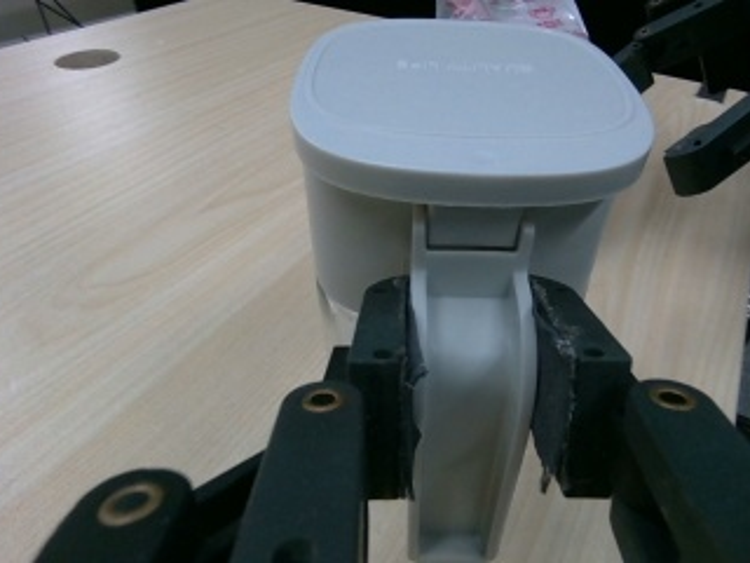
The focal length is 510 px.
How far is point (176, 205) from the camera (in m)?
0.265
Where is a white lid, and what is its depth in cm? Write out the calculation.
Position in the image: (453, 111)
Opposite edges: (291, 106), (649, 121)
Size in pixels = sqrt((649 - 291)**2 + (121 - 106)**2) = 358 px
Actual size ~ 6.3 cm
Depth = focal length * actual size / size in pixels = 510 * 6.3 / 358 = 9.0 cm
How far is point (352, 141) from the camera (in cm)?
8.4
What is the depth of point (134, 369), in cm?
18.5
